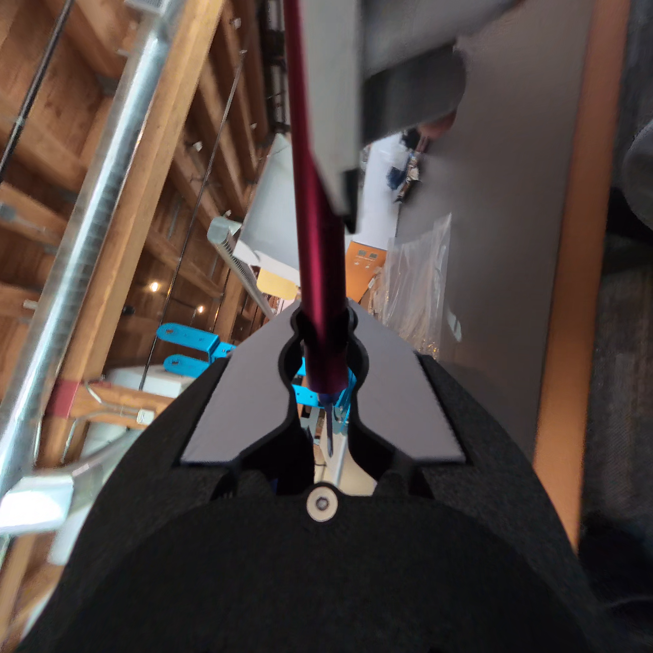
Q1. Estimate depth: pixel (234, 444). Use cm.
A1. Maybe 6.6 cm.

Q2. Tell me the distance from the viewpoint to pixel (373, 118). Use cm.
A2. Around 12.0 cm.

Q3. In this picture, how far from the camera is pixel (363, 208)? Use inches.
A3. 22.1 in or so.

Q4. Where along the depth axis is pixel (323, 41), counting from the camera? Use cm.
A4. Its depth is about 7.4 cm.

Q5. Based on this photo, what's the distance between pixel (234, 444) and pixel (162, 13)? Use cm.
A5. Around 389.6 cm.

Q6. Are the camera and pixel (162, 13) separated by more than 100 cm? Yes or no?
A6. Yes

